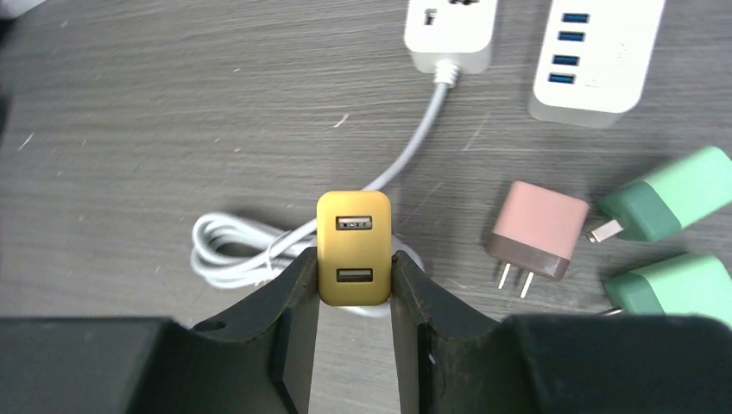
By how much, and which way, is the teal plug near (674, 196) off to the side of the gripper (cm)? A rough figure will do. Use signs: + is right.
14
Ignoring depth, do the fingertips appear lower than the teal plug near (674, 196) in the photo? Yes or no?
yes
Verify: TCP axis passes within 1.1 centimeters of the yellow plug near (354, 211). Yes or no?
no
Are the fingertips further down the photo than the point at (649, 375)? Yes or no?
no
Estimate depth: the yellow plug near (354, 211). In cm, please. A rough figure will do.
13
